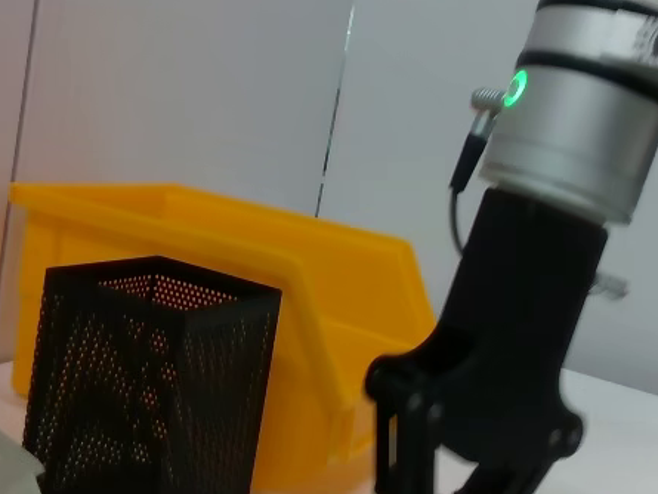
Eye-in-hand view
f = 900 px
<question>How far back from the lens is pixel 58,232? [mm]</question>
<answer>492 millimeters</answer>
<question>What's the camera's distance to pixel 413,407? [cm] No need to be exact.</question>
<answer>29 centimeters</answer>
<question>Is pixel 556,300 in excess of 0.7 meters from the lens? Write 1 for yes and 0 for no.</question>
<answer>0</answer>
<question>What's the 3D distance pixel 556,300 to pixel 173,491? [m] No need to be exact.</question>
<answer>0.17 meters</answer>
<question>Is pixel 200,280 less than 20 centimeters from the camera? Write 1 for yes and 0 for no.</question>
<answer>0</answer>
